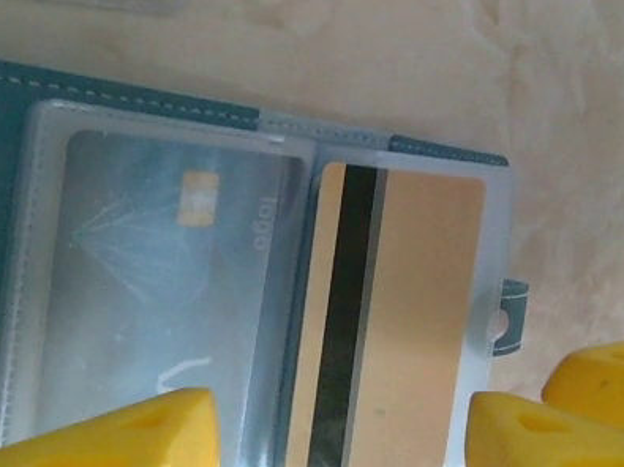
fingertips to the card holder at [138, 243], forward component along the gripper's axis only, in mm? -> about 30mm
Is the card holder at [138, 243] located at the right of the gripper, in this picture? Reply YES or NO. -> NO
